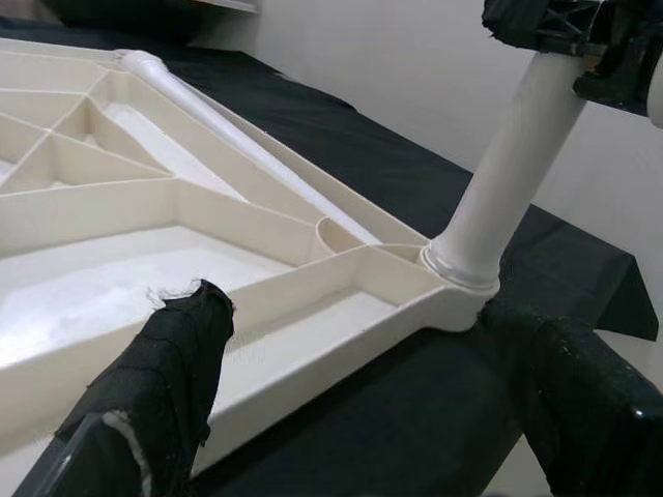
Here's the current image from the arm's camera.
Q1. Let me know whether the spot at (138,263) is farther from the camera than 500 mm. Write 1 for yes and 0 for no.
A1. 0

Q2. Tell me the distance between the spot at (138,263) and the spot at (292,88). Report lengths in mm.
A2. 721 mm

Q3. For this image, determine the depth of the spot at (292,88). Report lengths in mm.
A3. 874 mm

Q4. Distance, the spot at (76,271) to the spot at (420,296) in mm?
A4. 185 mm

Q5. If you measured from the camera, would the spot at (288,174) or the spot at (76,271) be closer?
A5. the spot at (76,271)

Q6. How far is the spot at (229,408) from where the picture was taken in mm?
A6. 145 mm

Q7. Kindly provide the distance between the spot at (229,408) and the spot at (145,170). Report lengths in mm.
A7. 184 mm

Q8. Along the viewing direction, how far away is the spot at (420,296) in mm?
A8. 244 mm

